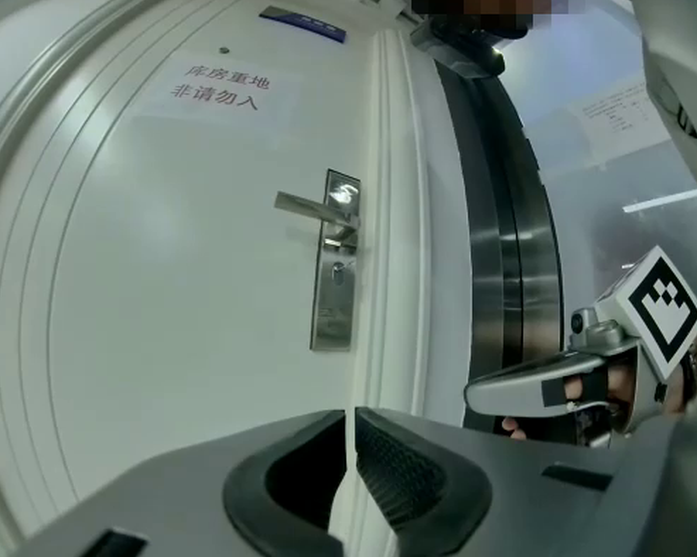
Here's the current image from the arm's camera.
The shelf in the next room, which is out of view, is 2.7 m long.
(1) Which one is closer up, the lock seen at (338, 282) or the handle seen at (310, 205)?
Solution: Closer: the handle
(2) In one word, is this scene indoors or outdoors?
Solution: Indoors
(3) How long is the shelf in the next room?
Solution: 2.7 m
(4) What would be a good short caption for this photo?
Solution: Gripper facing a white storeroom door
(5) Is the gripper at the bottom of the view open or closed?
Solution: The gripper looks closed, or very nearly so.
